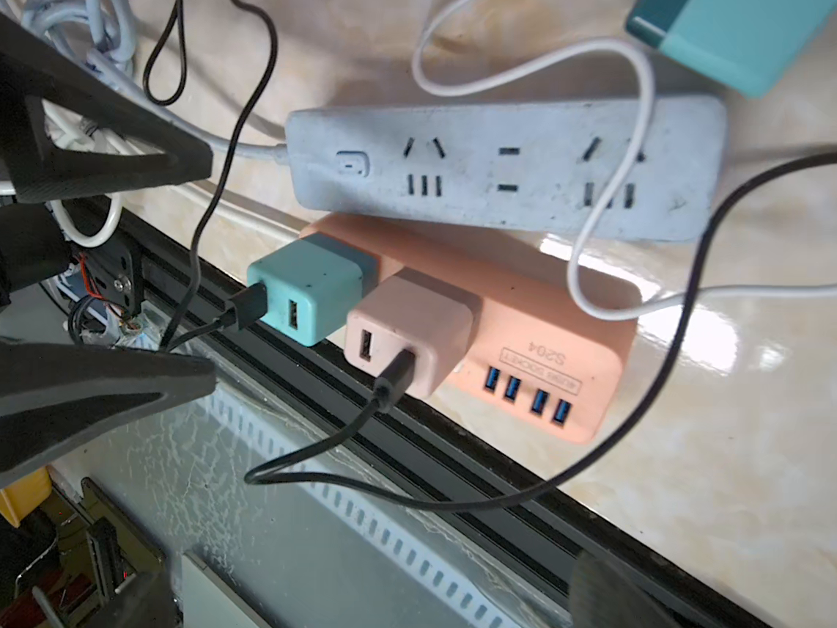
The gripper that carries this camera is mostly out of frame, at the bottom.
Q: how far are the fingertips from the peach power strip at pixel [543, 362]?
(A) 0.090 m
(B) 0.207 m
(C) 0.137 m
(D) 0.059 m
C
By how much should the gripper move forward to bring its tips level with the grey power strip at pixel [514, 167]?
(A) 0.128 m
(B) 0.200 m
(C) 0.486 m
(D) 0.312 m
A
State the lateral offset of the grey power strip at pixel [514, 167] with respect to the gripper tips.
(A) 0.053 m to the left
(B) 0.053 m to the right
B
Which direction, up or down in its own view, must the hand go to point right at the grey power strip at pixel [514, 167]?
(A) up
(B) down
A
